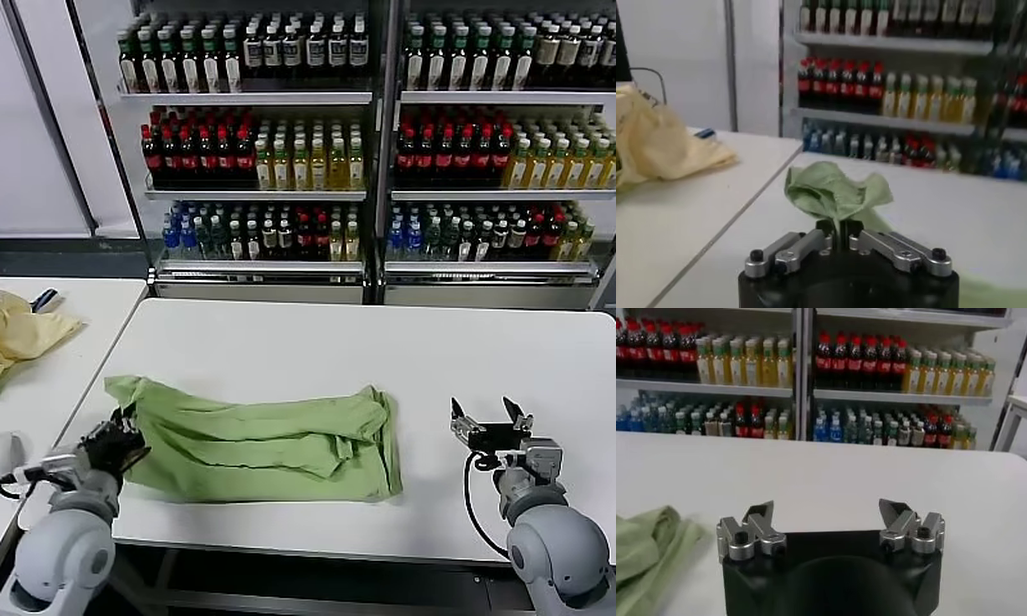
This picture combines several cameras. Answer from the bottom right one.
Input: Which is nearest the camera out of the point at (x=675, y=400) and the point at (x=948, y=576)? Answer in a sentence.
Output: Between the point at (x=675, y=400) and the point at (x=948, y=576), the one more in the foreground is the point at (x=948, y=576).
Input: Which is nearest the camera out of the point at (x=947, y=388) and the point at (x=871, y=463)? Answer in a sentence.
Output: Between the point at (x=947, y=388) and the point at (x=871, y=463), the one more in the foreground is the point at (x=871, y=463).
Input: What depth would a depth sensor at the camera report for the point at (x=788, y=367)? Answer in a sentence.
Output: Looking through the camera, the point at (x=788, y=367) is about 1.3 m away.
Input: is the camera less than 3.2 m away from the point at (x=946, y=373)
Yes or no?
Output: yes
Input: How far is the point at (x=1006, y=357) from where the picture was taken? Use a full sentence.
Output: The distance from the camera to the point at (x=1006, y=357) comes out to 1.2 m.
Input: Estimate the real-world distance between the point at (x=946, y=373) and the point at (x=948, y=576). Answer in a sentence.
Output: The distance separating the point at (x=946, y=373) and the point at (x=948, y=576) is roughly 1.2 m.
